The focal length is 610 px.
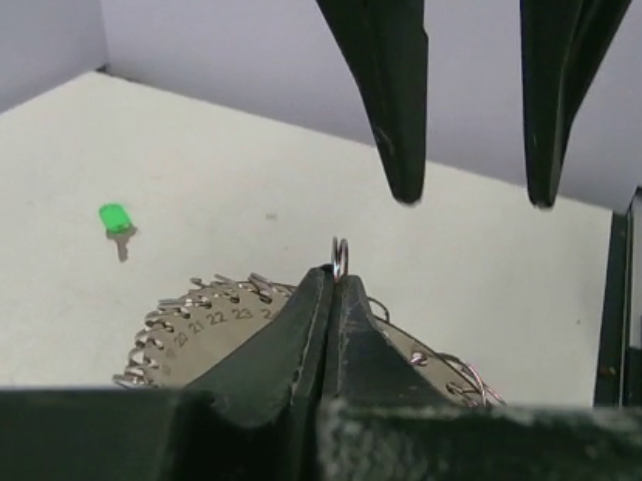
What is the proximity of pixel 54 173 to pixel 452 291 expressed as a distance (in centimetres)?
42.3

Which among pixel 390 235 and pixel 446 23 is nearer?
pixel 390 235

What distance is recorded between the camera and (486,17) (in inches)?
24.84

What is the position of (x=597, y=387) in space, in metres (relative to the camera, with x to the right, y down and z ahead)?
(0.211, 0.112, 0.454)

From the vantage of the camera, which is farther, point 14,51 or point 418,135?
point 14,51

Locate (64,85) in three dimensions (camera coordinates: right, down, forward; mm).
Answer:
(-337, -204, 807)

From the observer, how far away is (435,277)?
1.777ft

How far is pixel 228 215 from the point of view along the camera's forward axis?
601mm

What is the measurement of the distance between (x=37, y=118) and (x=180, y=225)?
28.5 cm

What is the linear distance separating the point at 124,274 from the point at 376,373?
47.5 centimetres

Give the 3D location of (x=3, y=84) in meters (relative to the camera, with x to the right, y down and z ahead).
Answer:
(-0.383, -0.189, 0.746)

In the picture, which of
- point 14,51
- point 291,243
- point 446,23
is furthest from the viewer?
point 14,51

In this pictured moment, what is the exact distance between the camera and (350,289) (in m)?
0.129

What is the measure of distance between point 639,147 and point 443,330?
339 mm

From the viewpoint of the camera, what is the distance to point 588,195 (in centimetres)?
69.5

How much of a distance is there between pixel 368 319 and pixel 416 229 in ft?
1.625

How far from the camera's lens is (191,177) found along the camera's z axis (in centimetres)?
65.1

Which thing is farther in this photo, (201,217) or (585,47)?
(201,217)

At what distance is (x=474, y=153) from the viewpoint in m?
0.723

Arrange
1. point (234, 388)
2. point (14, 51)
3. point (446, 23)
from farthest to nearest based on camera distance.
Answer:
point (14, 51)
point (446, 23)
point (234, 388)

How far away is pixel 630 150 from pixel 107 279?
1.806ft

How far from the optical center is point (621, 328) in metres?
0.504

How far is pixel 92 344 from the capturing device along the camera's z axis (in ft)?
1.528
